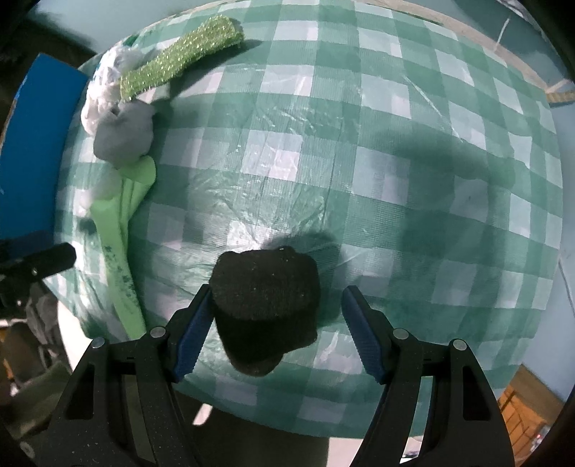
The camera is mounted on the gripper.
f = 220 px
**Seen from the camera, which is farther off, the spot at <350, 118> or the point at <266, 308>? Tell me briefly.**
The spot at <350, 118>, it's more distant.

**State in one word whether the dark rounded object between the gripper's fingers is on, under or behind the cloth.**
On

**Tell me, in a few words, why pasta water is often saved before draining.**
Its starch helps thicken sauces

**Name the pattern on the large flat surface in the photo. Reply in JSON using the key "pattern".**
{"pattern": "checked"}

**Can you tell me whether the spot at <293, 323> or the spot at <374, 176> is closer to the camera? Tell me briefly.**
The spot at <293, 323> is in front.

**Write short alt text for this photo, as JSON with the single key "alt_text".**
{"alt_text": "A gripper's dark fingers near a dark, rounded object on a checked surface, with green and grey items to the left."}

